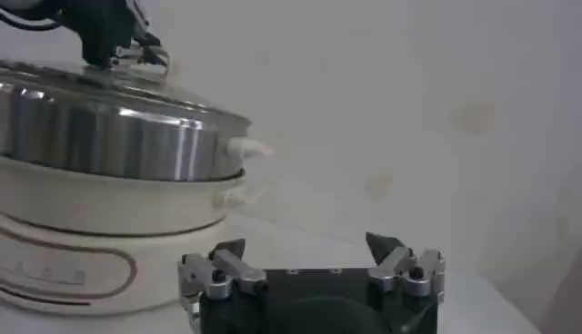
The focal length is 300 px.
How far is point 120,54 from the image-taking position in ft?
1.03

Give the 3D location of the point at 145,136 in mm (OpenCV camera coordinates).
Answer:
(-133, -31, 267)

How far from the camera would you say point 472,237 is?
2.055 ft

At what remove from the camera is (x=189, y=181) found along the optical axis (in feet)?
0.98

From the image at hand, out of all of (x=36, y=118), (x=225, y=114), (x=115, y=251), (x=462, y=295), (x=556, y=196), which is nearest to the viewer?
(x=36, y=118)

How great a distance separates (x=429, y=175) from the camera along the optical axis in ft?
2.05

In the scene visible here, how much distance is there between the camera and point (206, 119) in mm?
303

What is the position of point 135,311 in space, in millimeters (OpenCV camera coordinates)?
(-170, 152, 317)

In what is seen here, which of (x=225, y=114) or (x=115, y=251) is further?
(x=225, y=114)

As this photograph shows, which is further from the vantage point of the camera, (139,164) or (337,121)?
(337,121)

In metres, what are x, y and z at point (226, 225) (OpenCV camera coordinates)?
(-0.087, 0.071, 0.389)

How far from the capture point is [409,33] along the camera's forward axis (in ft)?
1.96

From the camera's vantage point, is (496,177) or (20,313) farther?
(496,177)

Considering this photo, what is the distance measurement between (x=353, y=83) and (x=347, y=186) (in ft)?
0.72

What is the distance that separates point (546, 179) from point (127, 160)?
73.5 centimetres

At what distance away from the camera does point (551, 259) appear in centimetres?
60.8

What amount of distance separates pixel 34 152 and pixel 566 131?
82.5cm

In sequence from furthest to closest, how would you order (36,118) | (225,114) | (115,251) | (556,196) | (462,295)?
(556,196), (462,295), (225,114), (115,251), (36,118)

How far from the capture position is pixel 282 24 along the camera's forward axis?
64.2cm

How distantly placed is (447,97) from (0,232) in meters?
0.70

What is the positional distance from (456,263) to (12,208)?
0.73 meters

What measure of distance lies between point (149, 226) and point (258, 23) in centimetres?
53.3

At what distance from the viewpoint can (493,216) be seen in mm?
614
